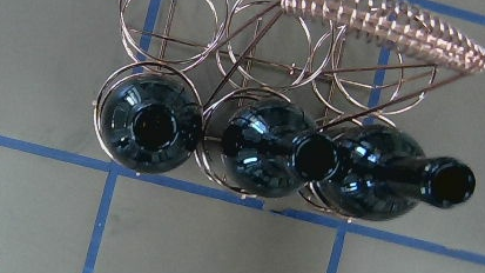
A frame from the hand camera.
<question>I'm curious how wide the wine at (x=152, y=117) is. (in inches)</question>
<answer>2.8 in</answer>
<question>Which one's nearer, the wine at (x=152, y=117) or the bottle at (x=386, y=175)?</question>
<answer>the wine</answer>
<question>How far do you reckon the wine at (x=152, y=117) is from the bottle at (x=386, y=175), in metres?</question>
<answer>0.163 m</answer>
